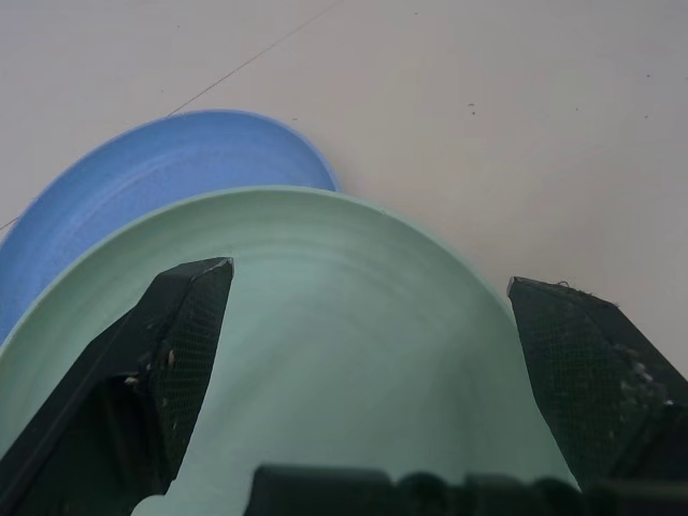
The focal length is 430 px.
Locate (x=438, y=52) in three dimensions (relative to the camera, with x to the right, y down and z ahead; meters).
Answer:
(0.058, -0.128, 0.259)

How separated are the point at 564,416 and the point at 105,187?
258 millimetres

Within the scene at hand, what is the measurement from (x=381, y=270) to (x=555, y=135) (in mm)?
130

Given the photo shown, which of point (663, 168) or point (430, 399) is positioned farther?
point (663, 168)

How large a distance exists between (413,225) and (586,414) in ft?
0.284

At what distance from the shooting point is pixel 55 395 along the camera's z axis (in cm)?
5.8

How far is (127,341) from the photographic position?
6.5cm

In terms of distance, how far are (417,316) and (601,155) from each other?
0.134m

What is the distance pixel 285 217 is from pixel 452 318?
0.072 meters

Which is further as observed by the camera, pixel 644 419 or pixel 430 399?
pixel 430 399

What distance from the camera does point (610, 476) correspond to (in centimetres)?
6.6

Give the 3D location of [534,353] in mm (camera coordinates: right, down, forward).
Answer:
(41, 20, 91)

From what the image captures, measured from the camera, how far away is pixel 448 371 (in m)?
0.143

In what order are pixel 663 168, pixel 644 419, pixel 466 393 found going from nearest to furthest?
pixel 644 419, pixel 466 393, pixel 663 168

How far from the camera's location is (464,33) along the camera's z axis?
0.261m

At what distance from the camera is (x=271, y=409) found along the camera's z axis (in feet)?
0.505

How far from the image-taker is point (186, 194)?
0.239 m

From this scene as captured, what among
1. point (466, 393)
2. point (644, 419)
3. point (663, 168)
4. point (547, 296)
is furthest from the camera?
point (663, 168)

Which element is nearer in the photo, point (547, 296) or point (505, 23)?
point (547, 296)

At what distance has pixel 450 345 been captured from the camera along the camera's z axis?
5.71 inches

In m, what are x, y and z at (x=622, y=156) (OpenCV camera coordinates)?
(0.135, -0.050, 0.203)

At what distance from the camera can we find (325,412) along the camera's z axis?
150mm

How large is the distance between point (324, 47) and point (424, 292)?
0.686 feet
